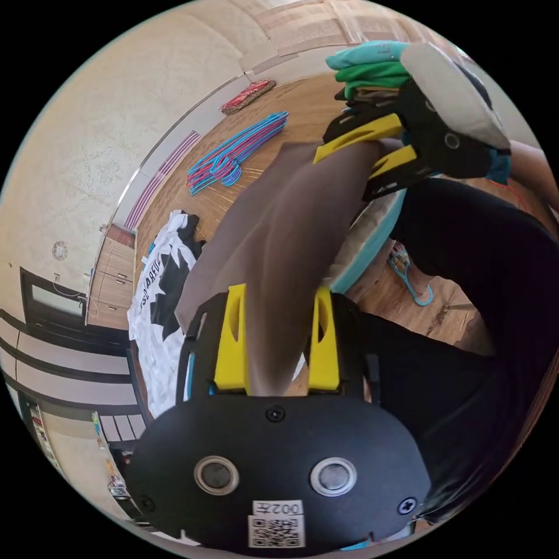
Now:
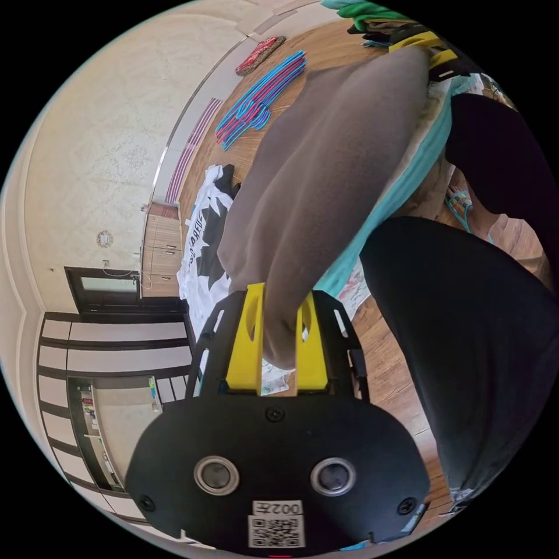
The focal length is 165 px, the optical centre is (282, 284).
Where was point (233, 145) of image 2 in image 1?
[201, 192]
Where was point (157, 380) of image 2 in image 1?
[100, 416]
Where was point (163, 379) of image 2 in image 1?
[106, 416]
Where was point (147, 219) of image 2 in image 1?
[103, 241]
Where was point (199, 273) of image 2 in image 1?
[153, 320]
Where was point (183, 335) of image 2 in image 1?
[126, 371]
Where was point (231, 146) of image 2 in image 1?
[199, 193]
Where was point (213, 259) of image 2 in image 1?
[169, 309]
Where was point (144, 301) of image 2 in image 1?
[88, 329]
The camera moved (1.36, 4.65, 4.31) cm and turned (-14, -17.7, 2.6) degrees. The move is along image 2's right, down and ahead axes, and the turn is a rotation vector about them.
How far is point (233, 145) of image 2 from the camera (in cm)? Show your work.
In image 1: (201, 192)
Lens distortion: too large to triangulate
Depth by eye ≈ 49.3 cm
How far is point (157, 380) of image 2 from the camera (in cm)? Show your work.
In image 1: (100, 416)
Lens distortion: too large to triangulate
Depth by eye ≈ 175.6 cm
